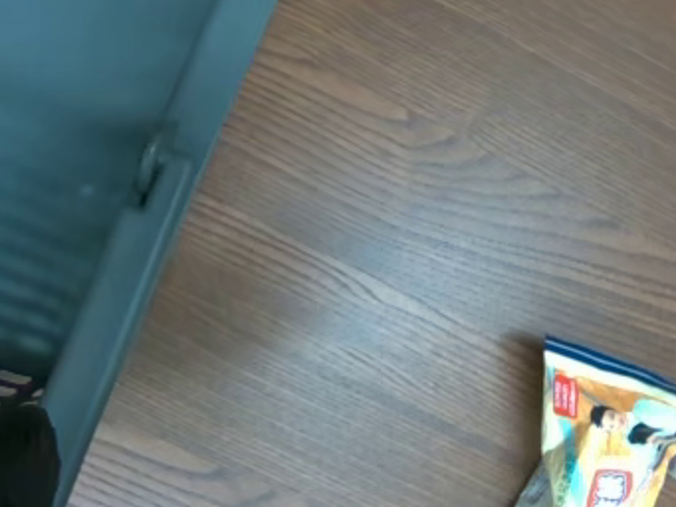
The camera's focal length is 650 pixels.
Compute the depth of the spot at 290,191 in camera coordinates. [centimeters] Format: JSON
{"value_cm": 46.6}
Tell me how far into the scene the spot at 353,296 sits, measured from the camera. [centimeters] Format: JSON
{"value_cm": 46.9}
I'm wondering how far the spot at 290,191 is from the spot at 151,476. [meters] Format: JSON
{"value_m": 0.217}
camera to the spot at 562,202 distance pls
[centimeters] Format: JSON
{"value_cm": 48.6}
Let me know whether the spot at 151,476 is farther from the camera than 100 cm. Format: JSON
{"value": false}
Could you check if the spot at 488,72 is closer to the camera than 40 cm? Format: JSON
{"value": false}
